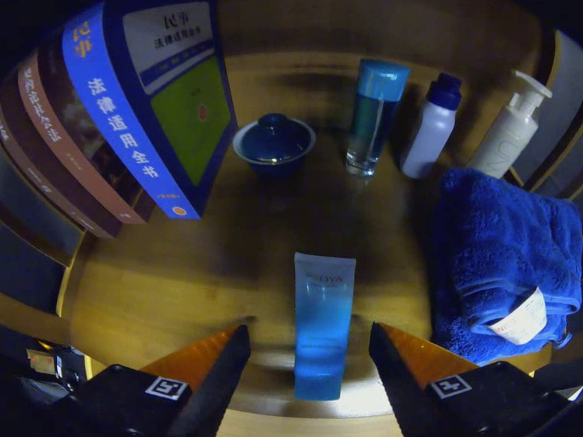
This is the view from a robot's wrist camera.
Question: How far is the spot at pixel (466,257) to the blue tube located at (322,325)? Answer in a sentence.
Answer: The blue tube located at (322,325) lies at a distance from the spot at pixel (466,257) of about 10.1 centimetres.

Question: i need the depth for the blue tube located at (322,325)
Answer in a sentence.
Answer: The camera sees the blue tube located at (322,325) at a depth of 13.8 centimetres.

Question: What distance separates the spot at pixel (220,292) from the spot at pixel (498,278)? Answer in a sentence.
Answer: The spot at pixel (498,278) lies at a distance from the spot at pixel (220,292) of about 19.4 centimetres.

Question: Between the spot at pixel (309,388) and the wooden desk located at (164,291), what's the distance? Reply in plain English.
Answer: Straight-line distance, the spot at pixel (309,388) to the wooden desk located at (164,291): 14.5 centimetres.

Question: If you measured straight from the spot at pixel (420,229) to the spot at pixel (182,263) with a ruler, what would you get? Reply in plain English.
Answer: Straight-line distance, the spot at pixel (420,229) to the spot at pixel (182,263): 21.7 centimetres.

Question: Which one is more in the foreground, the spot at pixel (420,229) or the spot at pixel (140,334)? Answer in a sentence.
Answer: Between the spot at pixel (420,229) and the spot at pixel (140,334), the one closer to the camera is the spot at pixel (140,334).

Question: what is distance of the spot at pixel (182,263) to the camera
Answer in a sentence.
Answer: The z-distance from the camera to the spot at pixel (182,263) is 19.7 centimetres.

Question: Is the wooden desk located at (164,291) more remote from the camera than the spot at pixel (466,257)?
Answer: yes

